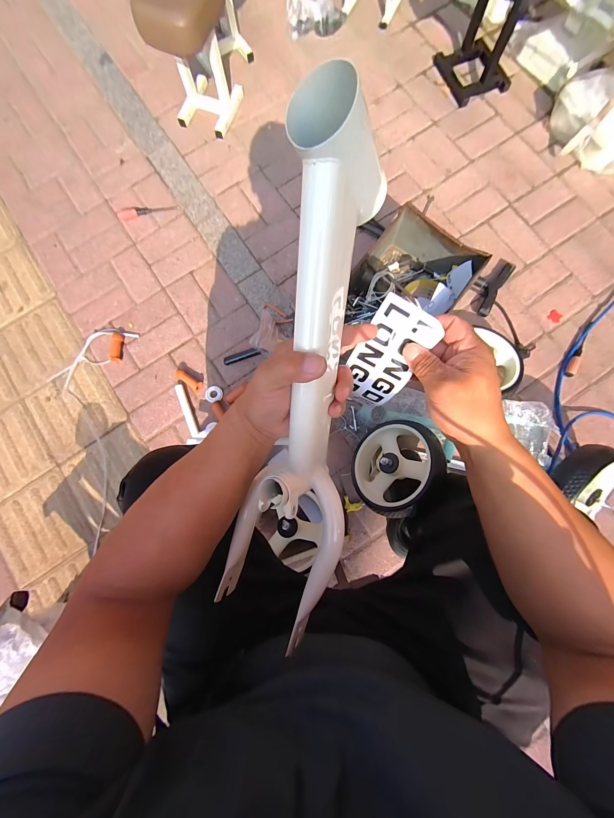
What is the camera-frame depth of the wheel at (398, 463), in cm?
71.4
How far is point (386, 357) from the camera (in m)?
0.310
